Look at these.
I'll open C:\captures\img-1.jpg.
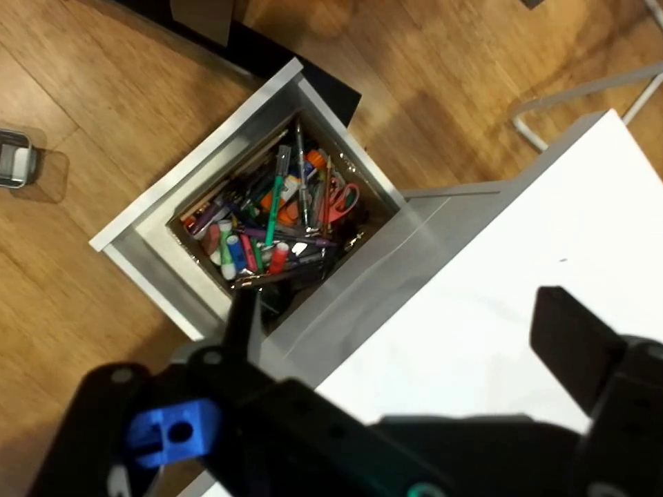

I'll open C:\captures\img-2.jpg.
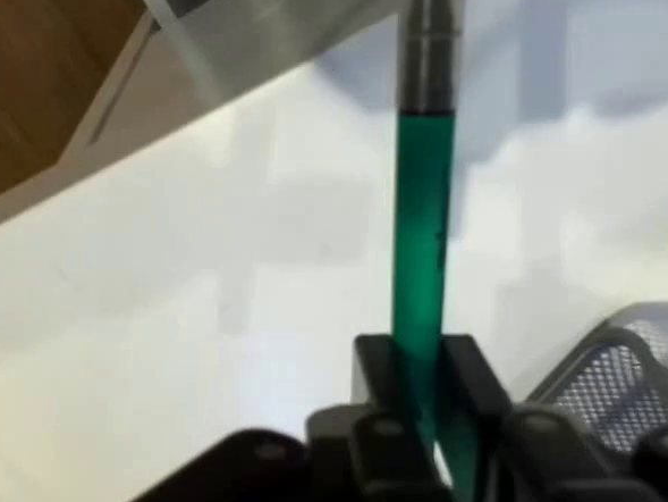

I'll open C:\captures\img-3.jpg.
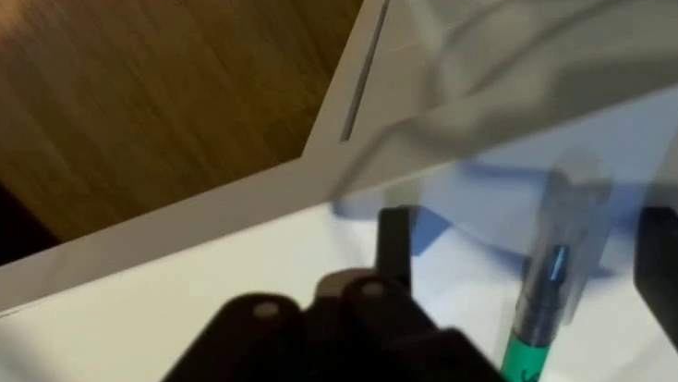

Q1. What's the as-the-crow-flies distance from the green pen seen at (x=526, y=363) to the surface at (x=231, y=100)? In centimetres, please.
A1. 86.9 cm

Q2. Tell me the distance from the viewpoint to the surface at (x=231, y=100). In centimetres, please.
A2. 100.4 cm

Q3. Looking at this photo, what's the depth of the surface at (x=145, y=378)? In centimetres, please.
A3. 22.3 cm

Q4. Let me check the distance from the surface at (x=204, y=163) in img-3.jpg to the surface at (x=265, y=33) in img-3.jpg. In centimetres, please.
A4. 24.5 cm

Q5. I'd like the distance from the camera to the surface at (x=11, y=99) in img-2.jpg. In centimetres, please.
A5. 100.6 cm

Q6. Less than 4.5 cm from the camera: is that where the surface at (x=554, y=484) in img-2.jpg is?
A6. No

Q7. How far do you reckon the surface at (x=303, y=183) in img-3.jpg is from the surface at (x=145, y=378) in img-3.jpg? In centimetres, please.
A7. 8.6 cm

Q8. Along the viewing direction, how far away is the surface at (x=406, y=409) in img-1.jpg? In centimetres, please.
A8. 38.3 cm

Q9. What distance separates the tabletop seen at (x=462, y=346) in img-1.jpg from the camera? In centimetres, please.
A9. 39.1 cm

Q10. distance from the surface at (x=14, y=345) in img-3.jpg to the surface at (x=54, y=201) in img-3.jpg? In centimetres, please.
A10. 101.5 cm

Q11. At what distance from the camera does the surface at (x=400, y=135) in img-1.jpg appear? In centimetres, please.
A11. 115.0 cm

